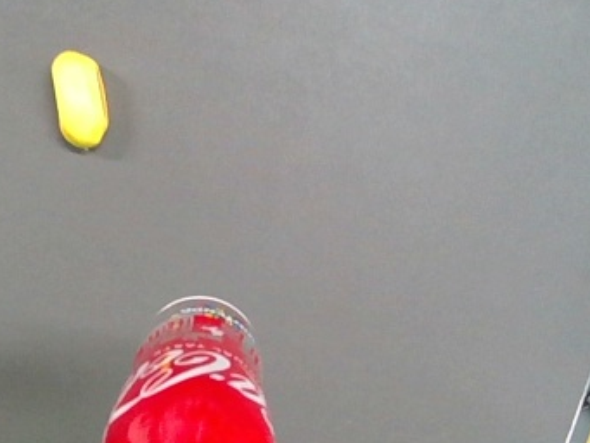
Q: Point to the coke bottle, then give the depth in centimetres. If something is missing from the image, reply "can't see it".
A: column 185, row 421, 16.0 centimeters
Q: distance camera the point at column 326, row 49
Give it in centimetres. Number only.
A: 64.1
Q: Camera distance of the point at column 547, row 256 in centimetres? Number only.
A: 70.4
